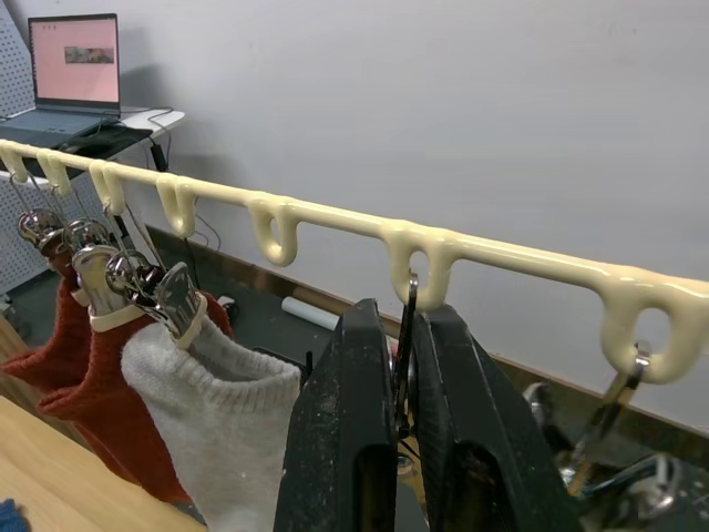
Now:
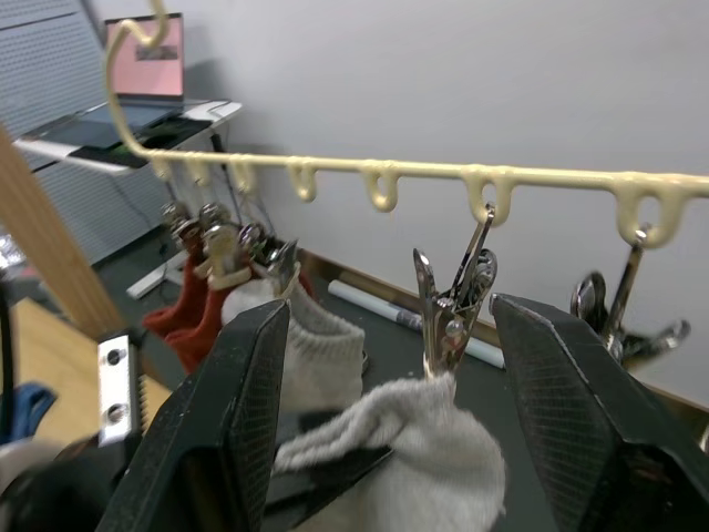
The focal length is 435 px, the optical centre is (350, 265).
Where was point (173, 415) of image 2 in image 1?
on the gripper
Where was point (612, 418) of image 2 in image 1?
on the gripper
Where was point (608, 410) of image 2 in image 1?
on the gripper
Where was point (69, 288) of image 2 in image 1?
out of view
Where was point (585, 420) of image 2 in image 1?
on the gripper
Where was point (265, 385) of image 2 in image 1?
on the gripper
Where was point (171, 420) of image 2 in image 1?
on the gripper
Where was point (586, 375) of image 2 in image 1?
on the gripper
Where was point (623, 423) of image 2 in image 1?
on the gripper
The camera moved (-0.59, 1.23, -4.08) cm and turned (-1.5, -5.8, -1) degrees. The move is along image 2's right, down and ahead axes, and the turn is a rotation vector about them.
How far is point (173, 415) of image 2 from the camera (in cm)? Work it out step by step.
Same point in image 1: it moves with the camera, so can't triangulate
Depth by eye ≈ 6.5 cm
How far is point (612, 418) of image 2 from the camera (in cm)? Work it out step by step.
Same point in image 1: it moves with the camera, so can't triangulate
Depth by eye ≈ 6.1 cm
